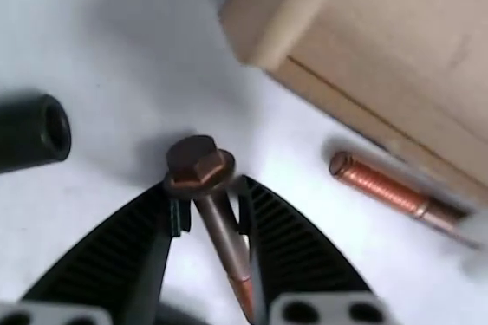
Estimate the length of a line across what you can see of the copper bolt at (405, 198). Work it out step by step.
Physical size ≈ 4.5 cm
Opposite edges: (331, 160), (456, 224)
Size in pixels = √((456 - 331)² + (224 - 160)²) = 140 px
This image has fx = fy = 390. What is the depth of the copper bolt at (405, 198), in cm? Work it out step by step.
Distance = focal length · physical size / size in pixels = 390 · 4.5 / 140 = 12.5 cm
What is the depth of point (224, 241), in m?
0.117
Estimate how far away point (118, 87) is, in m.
0.109
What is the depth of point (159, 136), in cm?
11.4
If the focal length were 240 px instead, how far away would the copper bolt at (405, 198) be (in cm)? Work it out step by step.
Distance = focal length · physical size / size in pixels = 240 · 4.5 / 140 = 7.7 cm
